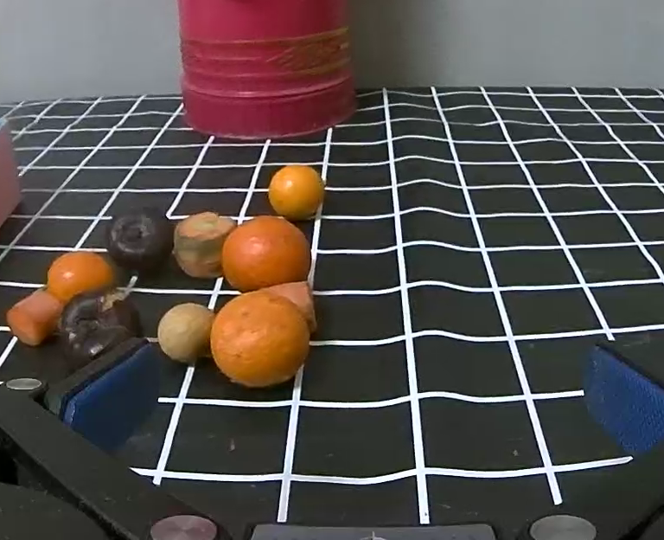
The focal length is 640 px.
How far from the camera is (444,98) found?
21.96 inches

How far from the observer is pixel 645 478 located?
0.07m

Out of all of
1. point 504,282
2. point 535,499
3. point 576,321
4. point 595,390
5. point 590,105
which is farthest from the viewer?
point 590,105

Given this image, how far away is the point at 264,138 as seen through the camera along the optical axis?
1.596 ft

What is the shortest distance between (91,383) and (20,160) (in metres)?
0.43

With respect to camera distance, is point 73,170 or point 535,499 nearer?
point 535,499

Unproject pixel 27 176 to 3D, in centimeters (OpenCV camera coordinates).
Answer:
(-23.0, -6.5, 44.4)

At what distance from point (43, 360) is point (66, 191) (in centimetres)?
18.6

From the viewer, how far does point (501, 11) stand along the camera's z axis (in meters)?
0.56

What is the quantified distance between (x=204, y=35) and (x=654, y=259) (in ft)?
1.16

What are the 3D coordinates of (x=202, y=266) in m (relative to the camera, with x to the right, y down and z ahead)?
(-0.065, -0.001, 0.321)

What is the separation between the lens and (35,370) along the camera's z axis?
26.4 centimetres

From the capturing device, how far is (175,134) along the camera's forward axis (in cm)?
50.2

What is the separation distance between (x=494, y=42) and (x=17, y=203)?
45.0 cm

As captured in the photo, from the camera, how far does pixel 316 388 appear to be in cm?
25.5

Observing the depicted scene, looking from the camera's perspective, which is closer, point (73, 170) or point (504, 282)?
point (504, 282)

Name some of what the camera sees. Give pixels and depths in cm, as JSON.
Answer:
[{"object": "beige longan", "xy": [187, 331], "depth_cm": 25.9}, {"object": "tablecloth", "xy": [634, 248], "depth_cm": 33.3}]

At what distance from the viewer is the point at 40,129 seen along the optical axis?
1.733ft
